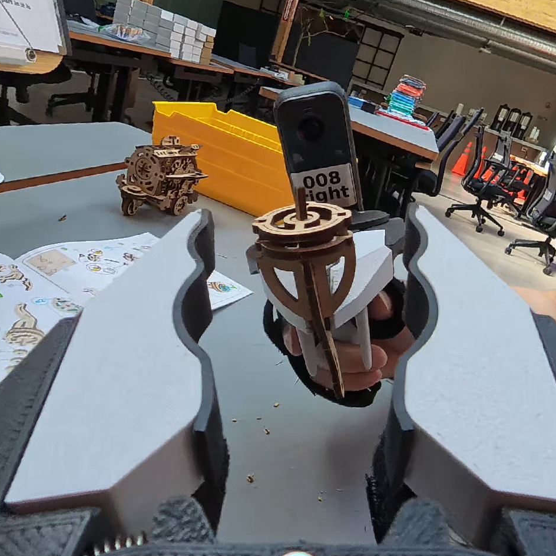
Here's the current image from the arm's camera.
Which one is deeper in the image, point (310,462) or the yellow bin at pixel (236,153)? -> yellow bin at pixel (236,153)
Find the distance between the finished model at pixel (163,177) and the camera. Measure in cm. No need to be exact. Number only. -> 54
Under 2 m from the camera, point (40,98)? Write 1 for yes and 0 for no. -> 0
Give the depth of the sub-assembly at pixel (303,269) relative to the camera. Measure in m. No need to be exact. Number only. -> 0.15
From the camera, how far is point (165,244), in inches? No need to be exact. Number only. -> 5
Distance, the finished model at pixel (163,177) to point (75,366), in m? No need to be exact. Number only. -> 0.48
